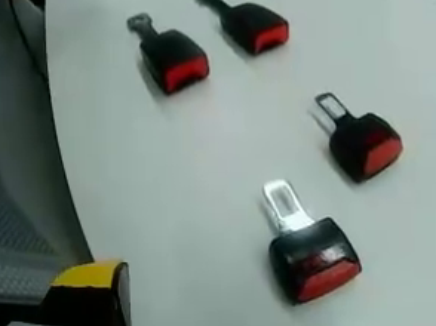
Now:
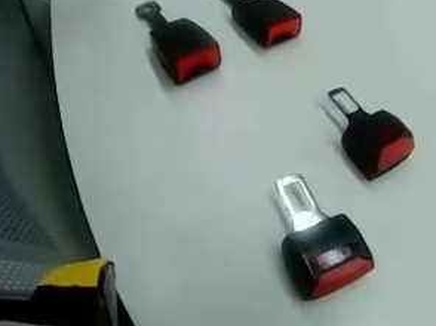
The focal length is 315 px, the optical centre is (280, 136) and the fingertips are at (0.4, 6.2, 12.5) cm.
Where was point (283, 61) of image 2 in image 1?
[272, 68]
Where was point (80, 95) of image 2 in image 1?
[75, 108]
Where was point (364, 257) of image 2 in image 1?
[350, 260]
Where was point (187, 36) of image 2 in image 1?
[176, 47]
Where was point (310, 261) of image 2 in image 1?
[299, 265]
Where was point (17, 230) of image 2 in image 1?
[13, 237]
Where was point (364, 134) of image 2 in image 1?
[350, 137]
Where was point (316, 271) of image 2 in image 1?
[303, 275]
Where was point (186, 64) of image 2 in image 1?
[175, 74]
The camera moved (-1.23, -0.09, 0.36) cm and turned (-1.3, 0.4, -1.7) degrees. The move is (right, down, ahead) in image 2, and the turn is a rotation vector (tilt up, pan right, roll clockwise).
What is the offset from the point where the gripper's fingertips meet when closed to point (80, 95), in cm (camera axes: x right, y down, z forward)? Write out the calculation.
In image 1: (75, 108)
Lens distortion: too large to triangulate
Depth by eye ≈ 26.7 cm
Right of the camera ≈ -19.9 cm
Down from the camera ≈ -4.1 cm
From the fingertips = (right, down, depth) - fingertips = (-19.9, -4.1, 26.7) - (0.4, 6.2, 12.5) = (-20.3, -10.3, 14.2) cm
Between the fingers? no
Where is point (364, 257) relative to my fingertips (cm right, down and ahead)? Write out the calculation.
In image 1: (350, 260)
Lens distortion: too large to triangulate
Depth by eye ≈ 19.6 cm
Right of the camera ≈ 5.6 cm
Down from the camera ≈ 8.1 cm
From the fingertips = (right, down, depth) - fingertips = (5.6, 8.1, 19.6) - (0.4, 6.2, 12.5) = (5.2, 1.9, 7.1) cm
Between the fingers? no
